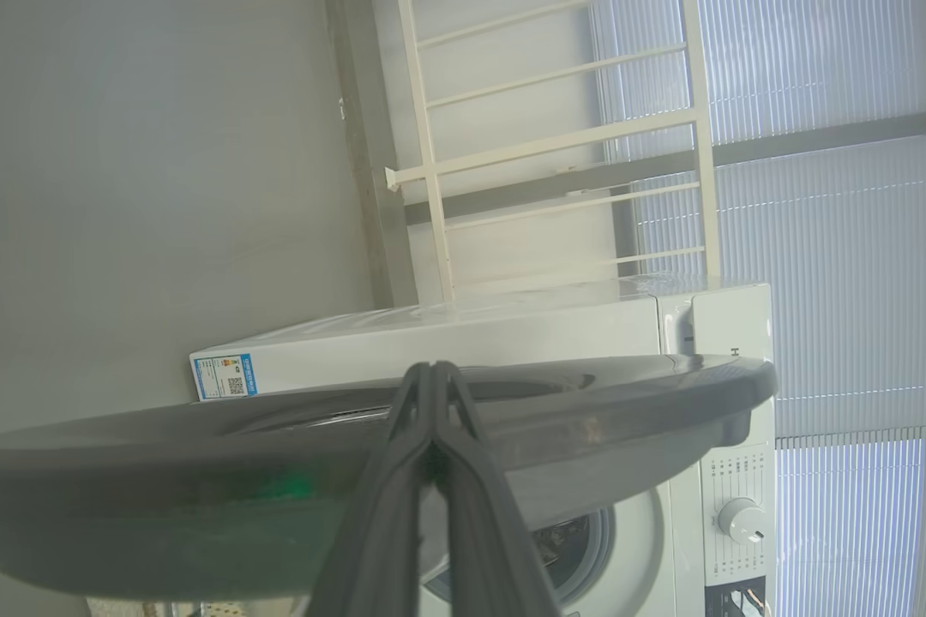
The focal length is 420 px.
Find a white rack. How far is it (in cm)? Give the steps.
Pixel: (694, 116)
Edges: (420, 150), (710, 129)
Span in pixels = sqrt((710 - 420)^2 + (150 - 129)^2) = 291 px
Actual span ≈ 70.0 cm
Distance = focal length * actual span / span in pixels = 420 * 70.0 / 291 = 101.0 cm
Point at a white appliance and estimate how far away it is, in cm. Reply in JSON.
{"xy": [670, 554], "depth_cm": 50.7}
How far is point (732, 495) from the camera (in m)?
0.471
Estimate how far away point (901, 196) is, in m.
0.982
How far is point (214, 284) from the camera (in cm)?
69.4
